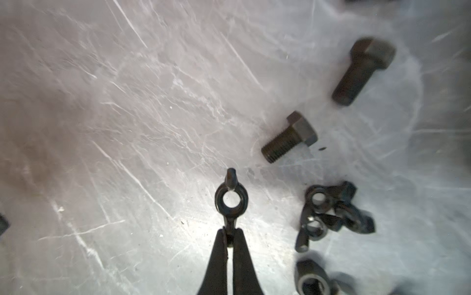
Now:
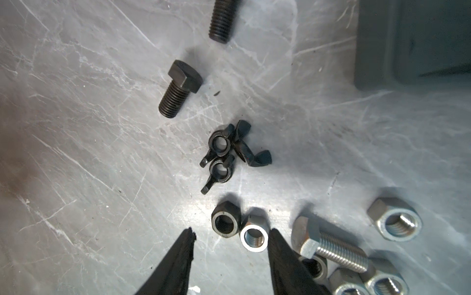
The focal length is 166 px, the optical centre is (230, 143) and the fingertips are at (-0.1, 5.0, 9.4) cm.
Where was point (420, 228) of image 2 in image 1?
out of view
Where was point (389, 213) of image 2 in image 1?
out of view
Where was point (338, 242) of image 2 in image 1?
out of view
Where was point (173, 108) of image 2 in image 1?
[278, 154]
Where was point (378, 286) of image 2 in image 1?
out of view
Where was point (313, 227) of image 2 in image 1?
out of view
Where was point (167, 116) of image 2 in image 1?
[269, 160]
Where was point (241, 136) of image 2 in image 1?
[347, 198]
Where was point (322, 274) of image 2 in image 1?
out of view
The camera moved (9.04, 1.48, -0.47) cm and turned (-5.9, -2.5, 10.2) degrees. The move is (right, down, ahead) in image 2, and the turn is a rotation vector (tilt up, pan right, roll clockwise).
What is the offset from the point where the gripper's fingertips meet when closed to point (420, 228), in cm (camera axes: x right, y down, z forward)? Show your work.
Match in image 1: out of view, so can't triangulate
Estimated depth ~ 10.6 cm
Right of the camera ~ 12.2 cm
Down from the camera ~ 5.1 cm
From the fingertips = (right, down, depth) - fingertips = (12.2, 5.1, 10.6) - (-0.1, 5.0, 9.4) = (12.3, 0.1, 1.2) cm
If I closed now, would that point be between the fingertips? no
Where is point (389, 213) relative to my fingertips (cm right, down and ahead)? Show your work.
Match in image 1: out of view, so can't triangulate
Estimated depth ~ 10.9 cm
Right of the camera ~ 10.5 cm
Down from the camera ~ 4.3 cm
From the fingertips = (right, down, depth) - fingertips = (10.5, 4.3, 10.9) - (-0.1, 5.0, 9.4) = (10.6, -0.7, 1.5) cm
If I closed now, would that point be between the fingertips? no
